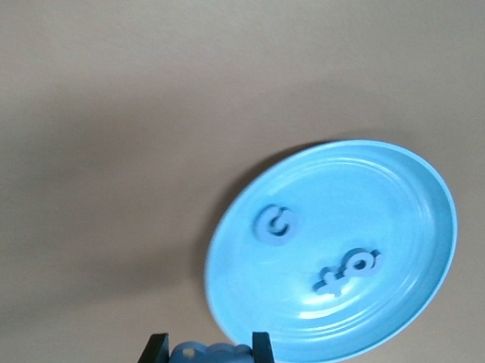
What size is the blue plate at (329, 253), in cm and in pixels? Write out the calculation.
Actual size ≈ 19.5 cm
Edges: (211, 312), (449, 193)
Size in pixels = √((449 − 211)² + (312 − 193)²) = 266 px
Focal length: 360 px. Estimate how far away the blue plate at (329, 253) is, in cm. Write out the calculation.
Distance from the camera = focal length × actual size / size in pixels = 360 × 19.5 / 266 = 26.4 cm
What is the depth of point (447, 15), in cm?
22.9
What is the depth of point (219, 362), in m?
0.144
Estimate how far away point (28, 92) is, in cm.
21.0
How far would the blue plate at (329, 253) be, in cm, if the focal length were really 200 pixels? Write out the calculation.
Distance from the camera = focal length × actual size / size in pixels = 200 × 19.5 / 266 = 14.7 cm
